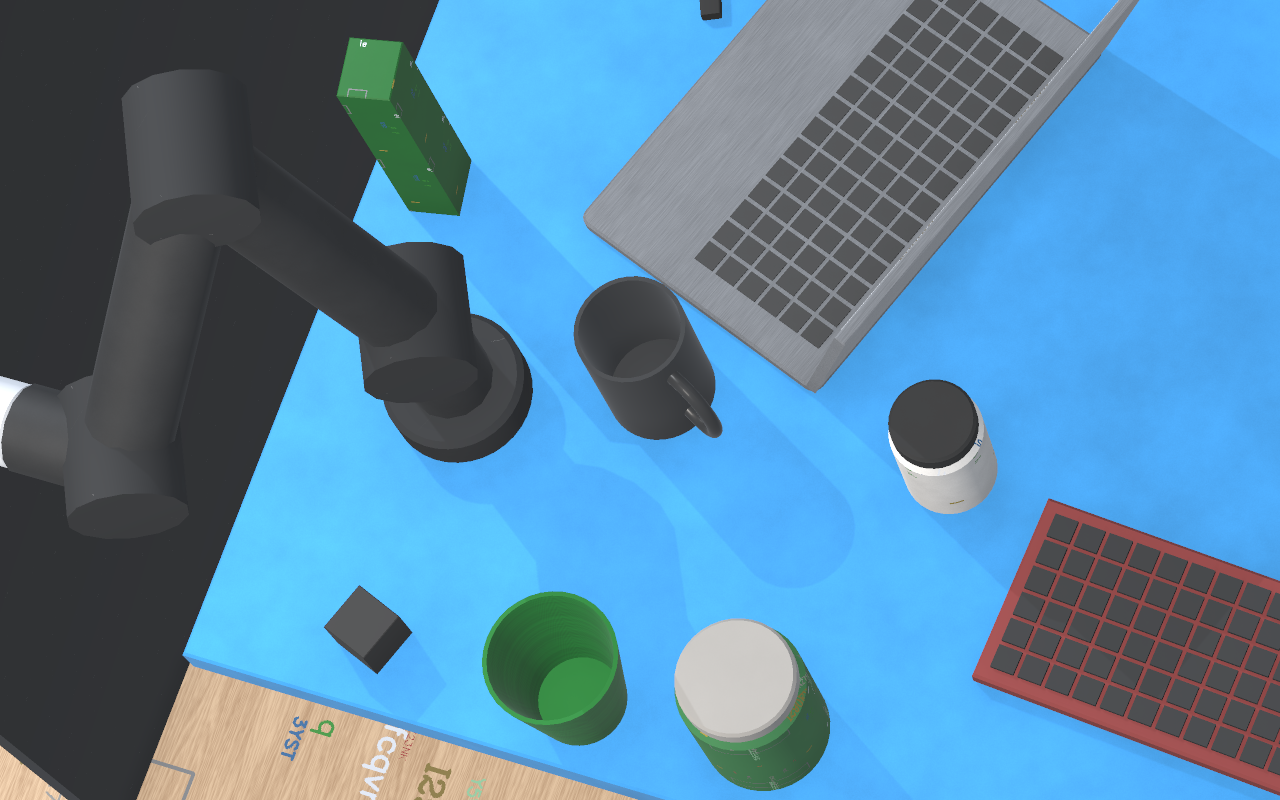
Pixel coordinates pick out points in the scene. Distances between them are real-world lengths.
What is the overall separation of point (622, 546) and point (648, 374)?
140mm

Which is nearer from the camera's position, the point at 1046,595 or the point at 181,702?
the point at 1046,595

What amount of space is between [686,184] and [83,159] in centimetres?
59.6

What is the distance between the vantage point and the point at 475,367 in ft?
8.72

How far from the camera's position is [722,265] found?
9.151 ft

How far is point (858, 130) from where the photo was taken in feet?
9.20

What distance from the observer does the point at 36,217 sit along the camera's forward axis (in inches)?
123.59

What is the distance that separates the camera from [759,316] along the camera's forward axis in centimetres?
277.2

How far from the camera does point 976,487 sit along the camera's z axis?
267.4cm

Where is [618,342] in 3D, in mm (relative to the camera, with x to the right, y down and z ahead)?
(-14, -39, 2768)

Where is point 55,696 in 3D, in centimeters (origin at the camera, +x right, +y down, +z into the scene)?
(-48.3, 24.5, 339.6)

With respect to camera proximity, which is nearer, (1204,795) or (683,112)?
(1204,795)

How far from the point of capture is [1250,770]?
2.59 meters

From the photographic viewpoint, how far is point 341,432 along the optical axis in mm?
2816

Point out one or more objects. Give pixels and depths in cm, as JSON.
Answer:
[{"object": "jar", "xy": [751, 704], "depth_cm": 256.0}, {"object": "cup", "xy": [557, 667], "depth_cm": 272.0}]

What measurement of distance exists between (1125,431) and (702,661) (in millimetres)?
340

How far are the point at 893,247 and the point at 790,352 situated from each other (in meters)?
0.10

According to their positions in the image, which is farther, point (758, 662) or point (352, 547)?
point (352, 547)
